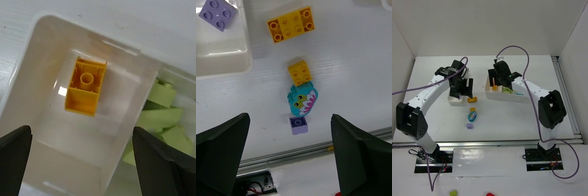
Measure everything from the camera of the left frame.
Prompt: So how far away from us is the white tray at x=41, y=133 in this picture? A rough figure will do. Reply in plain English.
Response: In camera coordinates, the white tray at x=41, y=133 has a depth of 26 cm.

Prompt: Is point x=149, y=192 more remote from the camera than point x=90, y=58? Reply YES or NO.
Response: NO

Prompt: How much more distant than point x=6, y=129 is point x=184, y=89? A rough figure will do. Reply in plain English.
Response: Compared with point x=6, y=129, point x=184, y=89 is farther from the lens by 4 cm.

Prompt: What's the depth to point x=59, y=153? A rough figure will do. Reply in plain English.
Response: From the look of it, point x=59, y=153 is 26 cm from the camera.

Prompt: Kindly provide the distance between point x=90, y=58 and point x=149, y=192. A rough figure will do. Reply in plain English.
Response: In the real scene, point x=90, y=58 and point x=149, y=192 are separated by 17 cm, point to point.

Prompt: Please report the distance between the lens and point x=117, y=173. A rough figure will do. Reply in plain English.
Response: From the look of it, point x=117, y=173 is 25 cm from the camera.

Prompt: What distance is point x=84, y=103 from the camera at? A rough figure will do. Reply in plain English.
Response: The range from the camera to point x=84, y=103 is 22 cm.

